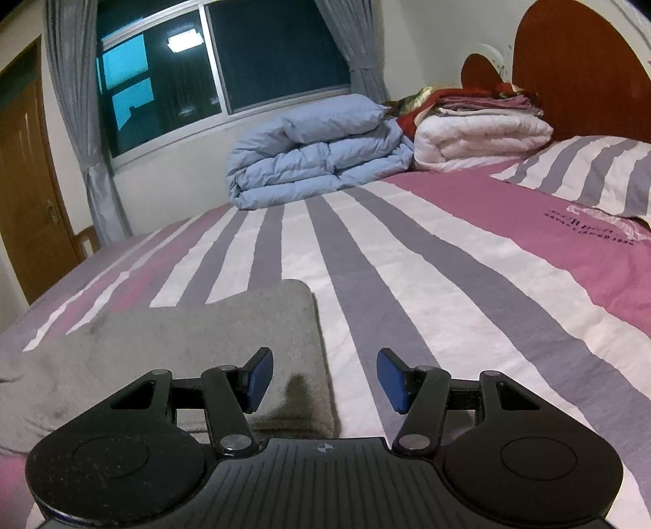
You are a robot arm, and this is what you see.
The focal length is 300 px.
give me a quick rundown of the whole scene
A bedroom seen from over a black gripper with blue fingertip pads, facing a bed with a striped pink, white and grey sheet. A grey cloth lies spread near the gripper, with folded bedding and a striped pillow farther back. Behind the bed are a window with grey curtains, a brown wooden door on the left and a brown and white headboard on the right.

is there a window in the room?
Yes, there's a window on the wall behind the bed.

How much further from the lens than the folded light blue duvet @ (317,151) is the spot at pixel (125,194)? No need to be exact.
28 in

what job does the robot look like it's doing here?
It looks like it's tidying or folding bedding and cloth on a bed.

